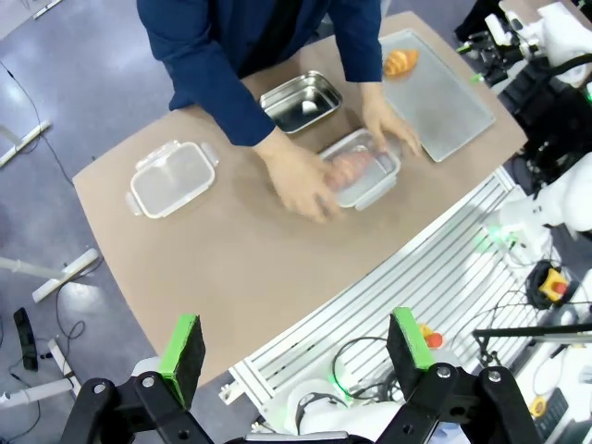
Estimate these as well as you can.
depth reading for the surface at [220, 213] ... 73.0 cm
closest between the surface at [578, 263] and the surface at [405, 262] ... The surface at [405, 262]
the surface at [482, 167] distance from lens ... 82.1 cm
